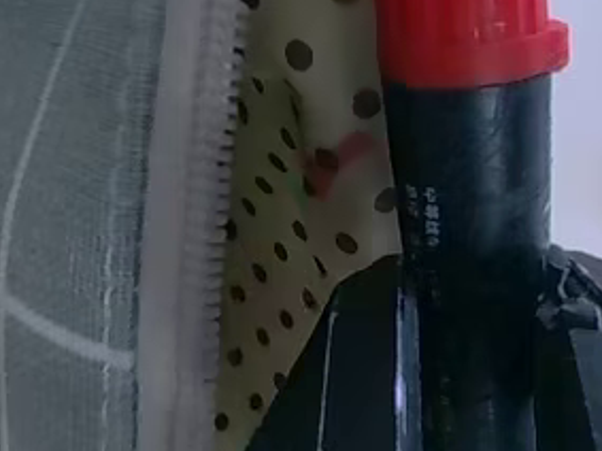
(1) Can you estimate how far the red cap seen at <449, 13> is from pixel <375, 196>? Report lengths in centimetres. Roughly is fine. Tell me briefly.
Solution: Pixel <375, 196> and the red cap seen at <449, 13> sit about 3 cm from each other.
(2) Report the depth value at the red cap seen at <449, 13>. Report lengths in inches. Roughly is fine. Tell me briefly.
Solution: The red cap seen at <449, 13> is at a depth of 3 in.
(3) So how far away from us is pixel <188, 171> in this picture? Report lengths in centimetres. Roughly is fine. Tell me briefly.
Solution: From where the picture was taken, pixel <188, 171> is about 9 cm away.
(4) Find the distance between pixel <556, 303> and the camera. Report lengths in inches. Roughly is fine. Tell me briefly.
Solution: Pixel <556, 303> sits 3 in from the camera.
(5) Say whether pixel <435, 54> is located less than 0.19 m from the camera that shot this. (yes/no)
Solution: Yes.
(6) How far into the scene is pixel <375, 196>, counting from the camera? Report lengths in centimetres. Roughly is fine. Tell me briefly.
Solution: From the lens, pixel <375, 196> is about 10 cm away.
